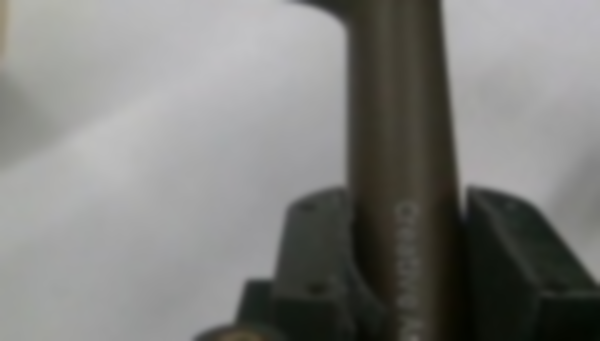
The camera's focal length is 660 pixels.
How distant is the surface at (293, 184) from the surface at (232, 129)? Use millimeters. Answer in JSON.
{"estimate_mm": 30}
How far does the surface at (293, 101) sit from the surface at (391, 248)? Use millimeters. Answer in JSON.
{"estimate_mm": 181}
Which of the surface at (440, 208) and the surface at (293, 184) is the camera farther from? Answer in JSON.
{"estimate": "surface at (293, 184)"}
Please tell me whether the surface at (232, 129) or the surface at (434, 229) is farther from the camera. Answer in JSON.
{"estimate": "surface at (232, 129)"}
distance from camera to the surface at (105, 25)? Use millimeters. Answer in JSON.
{"estimate_mm": 257}
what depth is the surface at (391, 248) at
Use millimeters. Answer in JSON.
{"estimate_mm": 91}
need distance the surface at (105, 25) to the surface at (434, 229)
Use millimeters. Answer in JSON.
{"estimate_mm": 198}
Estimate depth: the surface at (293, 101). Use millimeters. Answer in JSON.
{"estimate_mm": 267}
